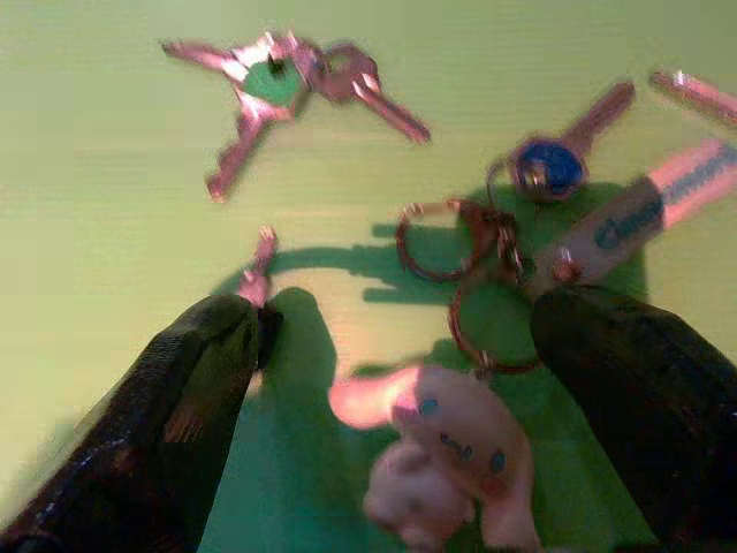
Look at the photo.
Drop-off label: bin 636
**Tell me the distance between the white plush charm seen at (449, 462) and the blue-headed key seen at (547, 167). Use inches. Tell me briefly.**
3.2 inches

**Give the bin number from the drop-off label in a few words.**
Bin 636

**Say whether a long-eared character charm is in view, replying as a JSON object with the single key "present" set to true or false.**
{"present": true}

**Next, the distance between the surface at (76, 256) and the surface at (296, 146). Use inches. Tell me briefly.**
2.8 inches

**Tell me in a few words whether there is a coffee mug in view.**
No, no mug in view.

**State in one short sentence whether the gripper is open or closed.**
The gripper is open.

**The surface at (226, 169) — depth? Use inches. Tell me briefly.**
Roughly 5.3 inches from the viewpoint.

